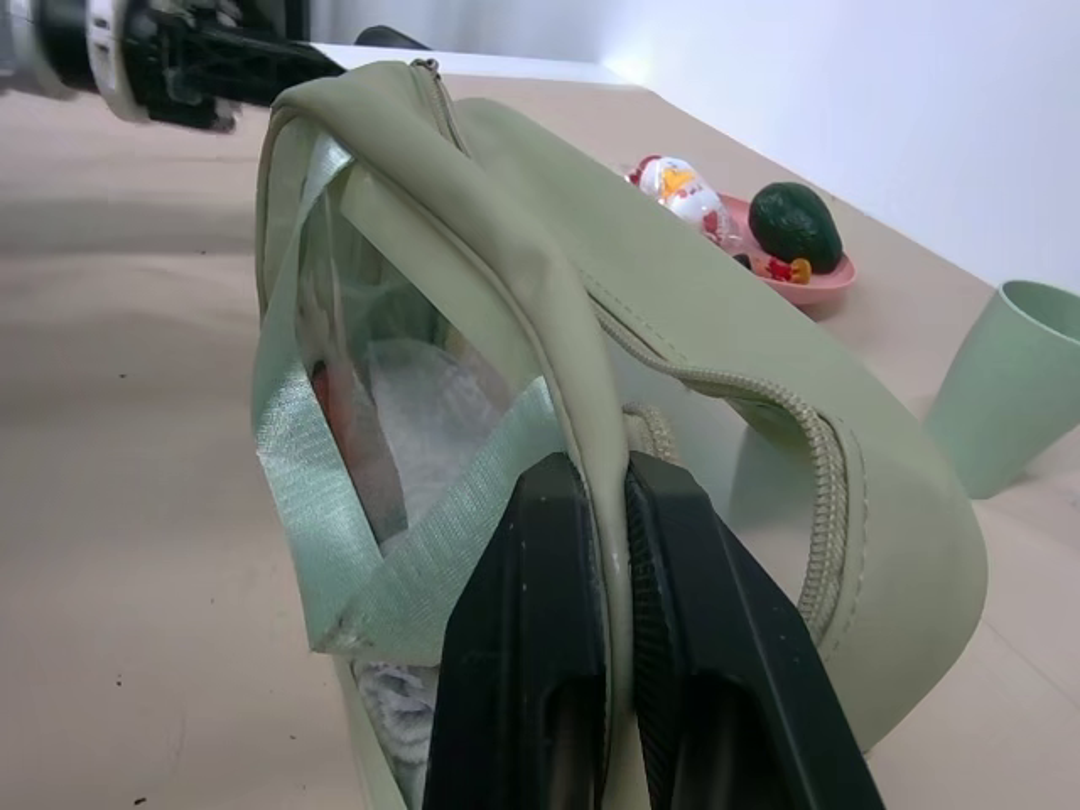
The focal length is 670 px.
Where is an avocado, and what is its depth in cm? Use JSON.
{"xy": [793, 226], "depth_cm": 53.4}
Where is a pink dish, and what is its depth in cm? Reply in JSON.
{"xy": [822, 287], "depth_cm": 48.1}
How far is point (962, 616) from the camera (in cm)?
9.5
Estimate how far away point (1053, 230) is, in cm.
58.4
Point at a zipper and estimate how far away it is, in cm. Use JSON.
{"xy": [819, 598], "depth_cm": 8.3}
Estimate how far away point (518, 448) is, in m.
0.101
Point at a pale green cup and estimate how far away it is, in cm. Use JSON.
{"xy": [1006, 404], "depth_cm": 33.2}
